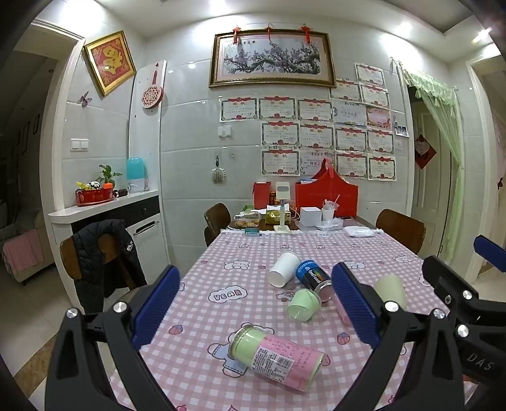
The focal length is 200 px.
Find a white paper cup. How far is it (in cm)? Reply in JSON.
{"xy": [284, 269], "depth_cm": 47.1}
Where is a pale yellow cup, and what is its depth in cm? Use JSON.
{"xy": [391, 291], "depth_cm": 29.8}
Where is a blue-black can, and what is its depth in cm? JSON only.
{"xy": [315, 280], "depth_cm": 40.0}
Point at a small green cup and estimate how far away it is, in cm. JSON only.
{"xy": [303, 305], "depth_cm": 33.3}
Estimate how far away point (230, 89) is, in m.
1.252
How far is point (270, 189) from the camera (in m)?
1.282
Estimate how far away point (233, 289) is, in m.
0.465
